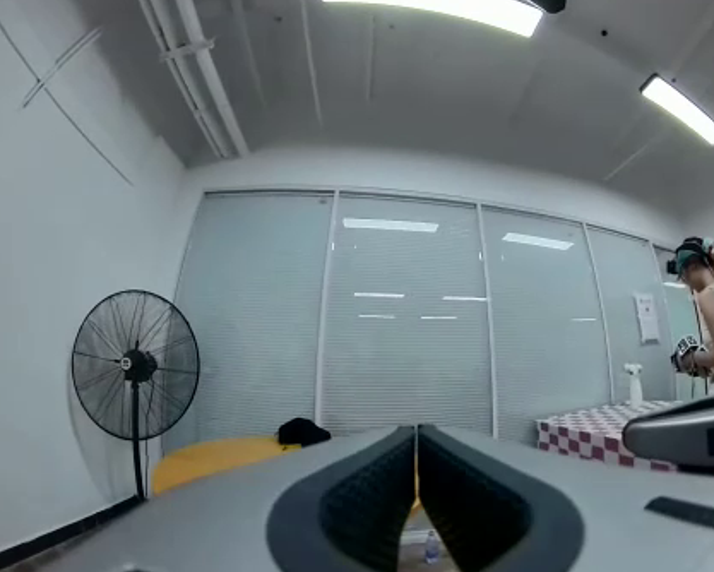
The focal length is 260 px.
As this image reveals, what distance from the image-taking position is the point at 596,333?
146.5 centimetres

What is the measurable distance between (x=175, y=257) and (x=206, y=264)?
0.267 metres

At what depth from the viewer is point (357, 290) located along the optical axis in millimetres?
1665

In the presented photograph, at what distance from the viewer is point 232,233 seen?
72.13 inches

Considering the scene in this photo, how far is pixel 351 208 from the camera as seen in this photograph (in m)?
1.862

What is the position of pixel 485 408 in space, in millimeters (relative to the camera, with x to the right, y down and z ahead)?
(786, 779, 1380)

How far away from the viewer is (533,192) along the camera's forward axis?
74.01 inches

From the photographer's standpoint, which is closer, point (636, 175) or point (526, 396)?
point (526, 396)

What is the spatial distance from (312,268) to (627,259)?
2.870m

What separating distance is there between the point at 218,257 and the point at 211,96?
1.112 m

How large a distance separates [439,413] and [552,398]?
0.842 m

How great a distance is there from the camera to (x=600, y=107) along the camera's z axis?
1.651 metres

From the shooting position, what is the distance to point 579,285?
1601 millimetres

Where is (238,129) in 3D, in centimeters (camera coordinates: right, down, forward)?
(-93.9, -118.8, 181.5)

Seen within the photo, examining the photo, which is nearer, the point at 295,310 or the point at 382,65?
the point at 295,310

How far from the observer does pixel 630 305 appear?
4.959ft

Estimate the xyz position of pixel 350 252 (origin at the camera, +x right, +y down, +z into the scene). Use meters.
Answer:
(-0.049, -0.225, 1.749)

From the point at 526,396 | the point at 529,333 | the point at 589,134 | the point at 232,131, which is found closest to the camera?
the point at 526,396

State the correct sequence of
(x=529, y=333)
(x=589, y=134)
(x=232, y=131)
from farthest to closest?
(x=589, y=134) > (x=232, y=131) > (x=529, y=333)

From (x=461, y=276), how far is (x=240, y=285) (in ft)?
4.872

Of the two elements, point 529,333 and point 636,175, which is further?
point 636,175

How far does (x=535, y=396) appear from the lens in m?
1.368

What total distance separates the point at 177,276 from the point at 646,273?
4134 mm
